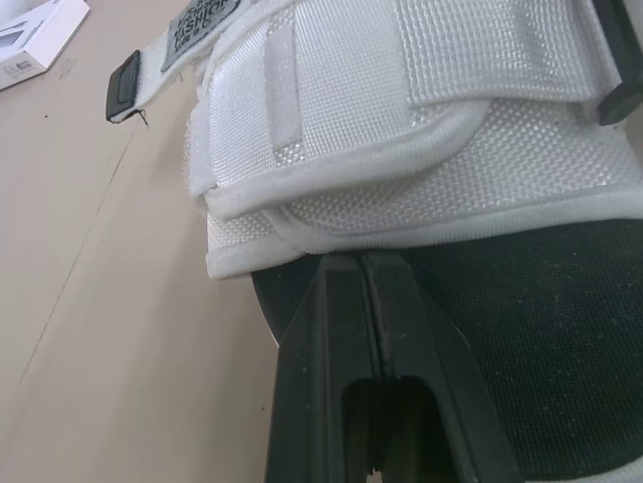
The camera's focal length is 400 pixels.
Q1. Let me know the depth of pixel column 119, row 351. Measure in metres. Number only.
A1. 0.155

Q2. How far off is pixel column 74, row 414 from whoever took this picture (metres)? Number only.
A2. 0.149

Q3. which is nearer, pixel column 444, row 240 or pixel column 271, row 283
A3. pixel column 444, row 240

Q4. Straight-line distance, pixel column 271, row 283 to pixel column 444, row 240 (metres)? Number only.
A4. 0.047

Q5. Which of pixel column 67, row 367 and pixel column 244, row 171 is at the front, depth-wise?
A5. pixel column 244, row 171

